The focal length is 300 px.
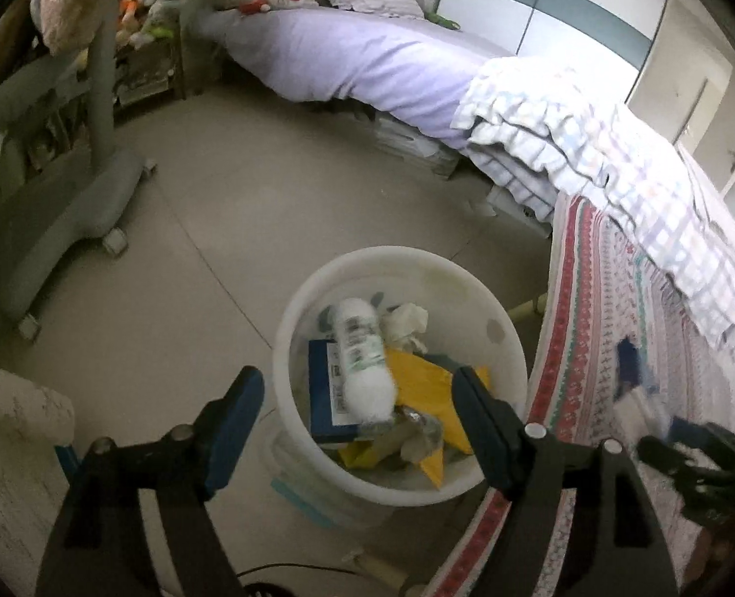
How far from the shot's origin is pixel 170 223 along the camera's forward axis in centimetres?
56.9

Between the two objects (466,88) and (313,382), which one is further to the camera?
(466,88)

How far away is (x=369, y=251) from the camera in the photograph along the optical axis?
219 mm

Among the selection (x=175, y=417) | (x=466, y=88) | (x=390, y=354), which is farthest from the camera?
(x=466, y=88)

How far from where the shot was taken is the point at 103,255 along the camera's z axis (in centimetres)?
48.4

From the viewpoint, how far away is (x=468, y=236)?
2.358 ft

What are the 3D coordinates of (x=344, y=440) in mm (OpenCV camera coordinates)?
(-16, 105, 207)

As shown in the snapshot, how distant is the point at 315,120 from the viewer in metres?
0.90

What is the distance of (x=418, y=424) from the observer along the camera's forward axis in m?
0.21

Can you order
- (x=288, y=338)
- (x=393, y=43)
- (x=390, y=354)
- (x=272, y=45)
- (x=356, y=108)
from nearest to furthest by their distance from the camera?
(x=288, y=338) → (x=390, y=354) → (x=393, y=43) → (x=272, y=45) → (x=356, y=108)

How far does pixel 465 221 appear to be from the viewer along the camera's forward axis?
29.48 inches

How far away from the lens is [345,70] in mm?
566

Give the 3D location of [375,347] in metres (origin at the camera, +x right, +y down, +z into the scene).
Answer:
(0.006, 0.037, 0.225)

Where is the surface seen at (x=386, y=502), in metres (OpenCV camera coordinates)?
(0.012, 0.115, 0.142)

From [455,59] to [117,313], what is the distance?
2.719 ft

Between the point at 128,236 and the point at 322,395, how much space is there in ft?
2.10

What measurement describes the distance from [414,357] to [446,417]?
5.7 cm

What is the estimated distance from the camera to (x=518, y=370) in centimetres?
20.4

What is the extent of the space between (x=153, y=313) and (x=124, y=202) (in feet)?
0.97

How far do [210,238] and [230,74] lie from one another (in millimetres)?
1168

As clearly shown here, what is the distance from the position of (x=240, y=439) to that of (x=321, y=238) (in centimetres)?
57.0

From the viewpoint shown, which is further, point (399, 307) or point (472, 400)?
point (399, 307)

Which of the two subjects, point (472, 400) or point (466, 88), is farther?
point (466, 88)
